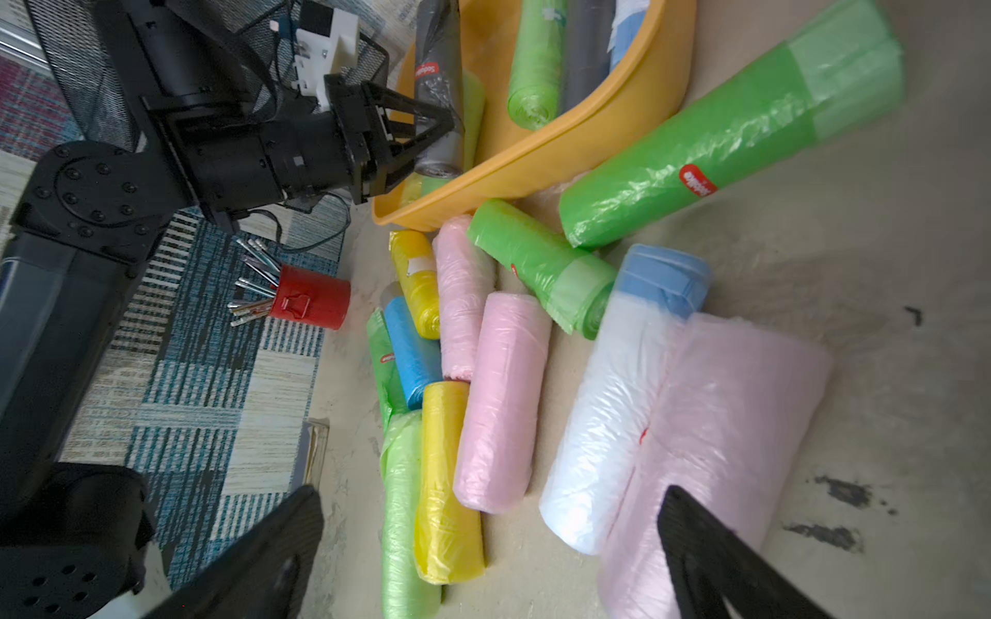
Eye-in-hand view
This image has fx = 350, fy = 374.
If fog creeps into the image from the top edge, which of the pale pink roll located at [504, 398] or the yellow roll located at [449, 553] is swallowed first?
the pale pink roll
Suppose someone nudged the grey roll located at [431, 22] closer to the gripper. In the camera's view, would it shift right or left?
right
